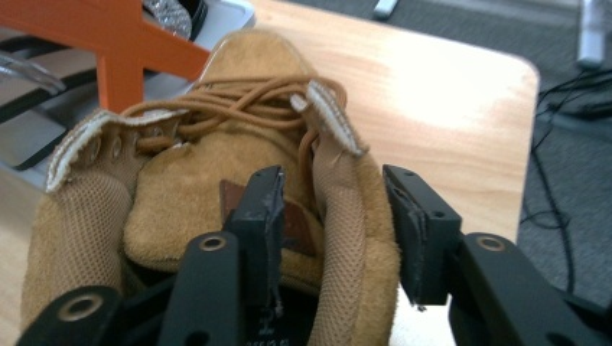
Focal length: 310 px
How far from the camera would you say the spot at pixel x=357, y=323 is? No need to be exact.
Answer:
Somewhere near 79 mm.
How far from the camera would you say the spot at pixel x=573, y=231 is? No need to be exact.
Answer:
Somewhere near 844 mm.
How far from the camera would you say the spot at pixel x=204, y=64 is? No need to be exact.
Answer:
Somewhere near 285 mm.
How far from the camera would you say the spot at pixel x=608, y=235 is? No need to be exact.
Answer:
Somewhere near 832 mm.
